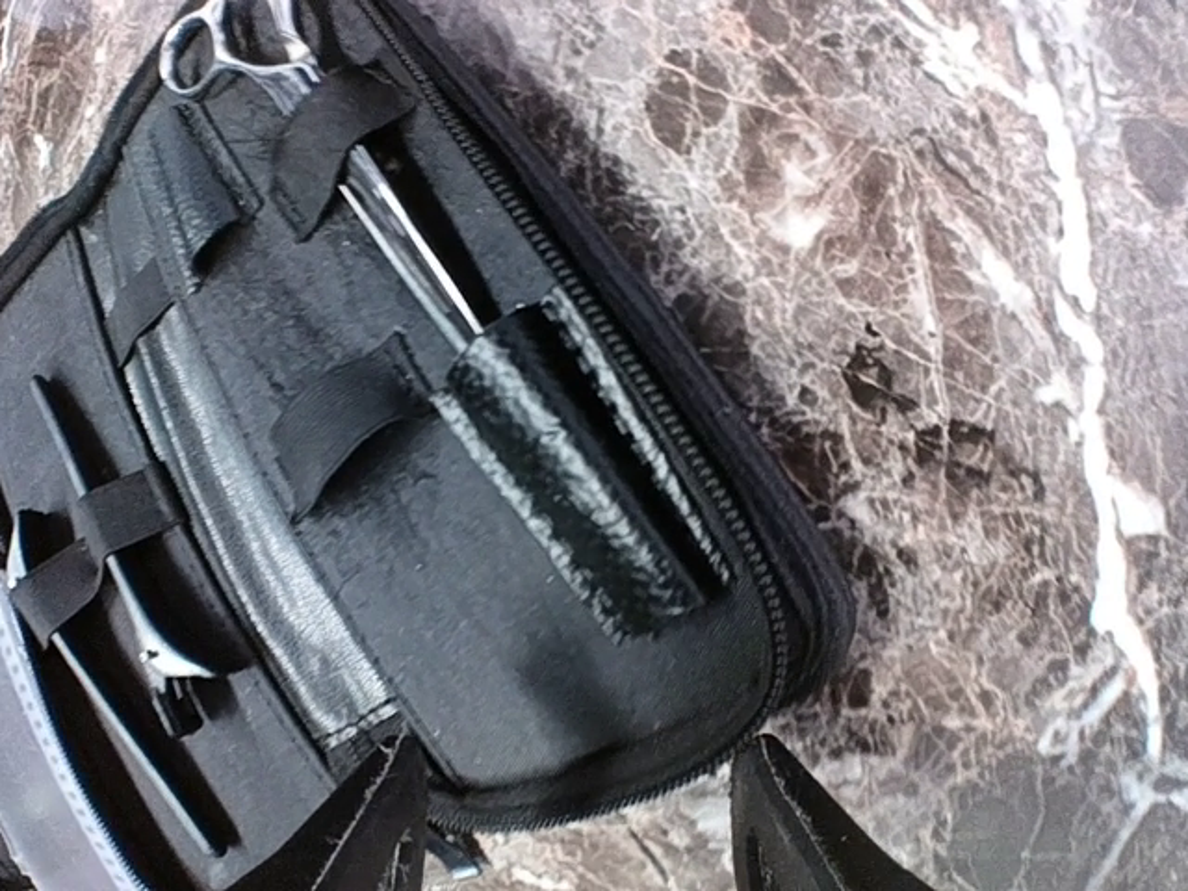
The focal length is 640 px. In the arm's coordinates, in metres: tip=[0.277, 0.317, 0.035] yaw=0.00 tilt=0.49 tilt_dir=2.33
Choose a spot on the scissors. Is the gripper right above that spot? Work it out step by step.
Scissors: pixel (290, 78)
Going straight down, the gripper lands at: (605, 731)
Offset right in the image ≈ -0.067 m
Offset up in the image ≈ 0.127 m
Image right, in the arm's axes = (cos(yaw), sin(yaw)) = (cos(0.00), sin(0.00)) = (1.000, 0.000)
Image up, in the arm's axes = (-sin(yaw), cos(yaw)) = (0.000, 1.000)
Move = offset right · image right + offset up · image up = -0.067 · (1.000, 0.000) + 0.127 · (0.000, 1.000) = (-0.067, 0.127) m
Goal = tip + move = (0.277, 0.317) + (-0.067, 0.127) = (0.210, 0.444) m
Distance to move = √((-0.067)² + 0.127²) = 0.144 m
Lined up (within 0.02 m)? 0.144 ≥ 0.02, so no
